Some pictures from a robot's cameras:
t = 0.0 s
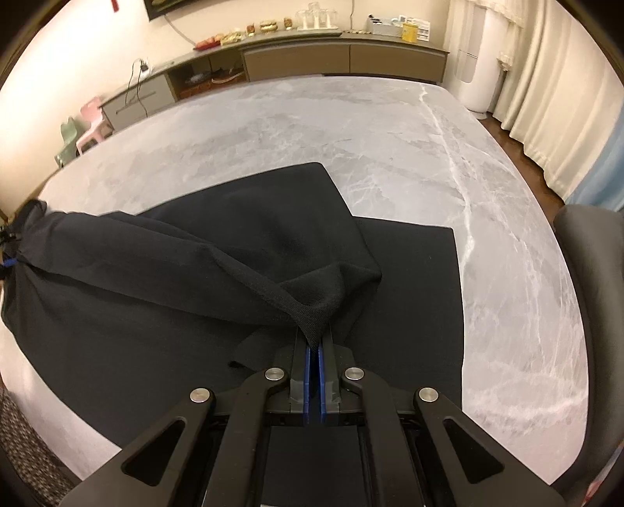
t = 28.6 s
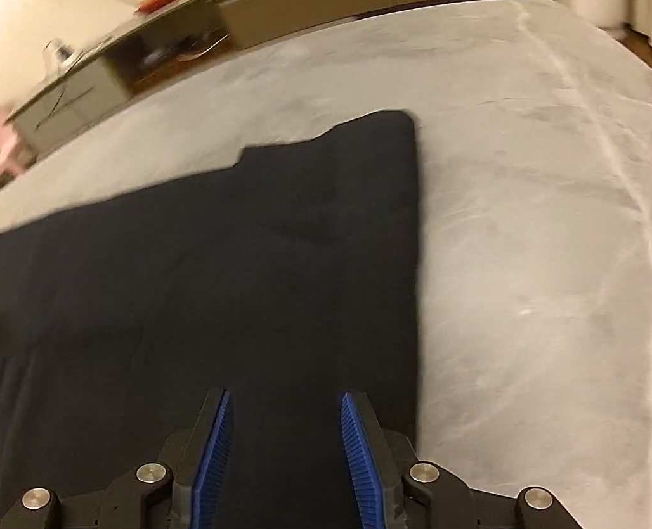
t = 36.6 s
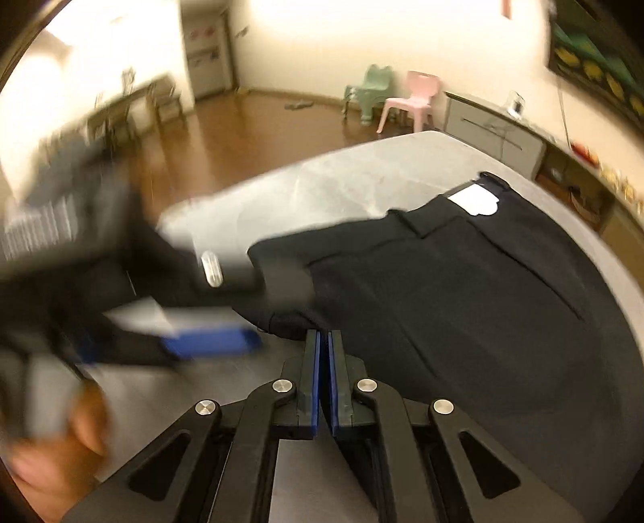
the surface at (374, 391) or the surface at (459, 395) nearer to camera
the surface at (374, 391)
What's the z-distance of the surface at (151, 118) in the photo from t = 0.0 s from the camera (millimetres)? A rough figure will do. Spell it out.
three hundred eighty-two millimetres
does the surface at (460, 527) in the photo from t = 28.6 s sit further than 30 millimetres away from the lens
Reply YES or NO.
YES
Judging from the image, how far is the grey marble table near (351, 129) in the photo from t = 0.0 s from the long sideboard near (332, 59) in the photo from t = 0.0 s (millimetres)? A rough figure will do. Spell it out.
one thousand two hundred seventeen millimetres
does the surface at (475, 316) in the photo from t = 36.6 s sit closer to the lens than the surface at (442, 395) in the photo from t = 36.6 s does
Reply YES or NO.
NO
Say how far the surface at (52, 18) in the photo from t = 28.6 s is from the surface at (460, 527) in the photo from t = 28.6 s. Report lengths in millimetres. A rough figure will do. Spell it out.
two thousand two hundred eighteen millimetres
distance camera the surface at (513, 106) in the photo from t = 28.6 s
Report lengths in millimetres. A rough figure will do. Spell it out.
two hundred seventy-nine millimetres
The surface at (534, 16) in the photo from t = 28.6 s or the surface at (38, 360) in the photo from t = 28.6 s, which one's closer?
the surface at (38, 360) in the photo from t = 28.6 s
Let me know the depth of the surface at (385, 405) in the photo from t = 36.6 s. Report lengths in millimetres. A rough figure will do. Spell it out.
sixty-seven millimetres
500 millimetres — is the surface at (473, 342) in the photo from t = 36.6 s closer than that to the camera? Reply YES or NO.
YES
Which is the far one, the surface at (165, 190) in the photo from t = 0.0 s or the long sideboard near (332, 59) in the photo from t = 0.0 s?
the long sideboard near (332, 59) in the photo from t = 0.0 s
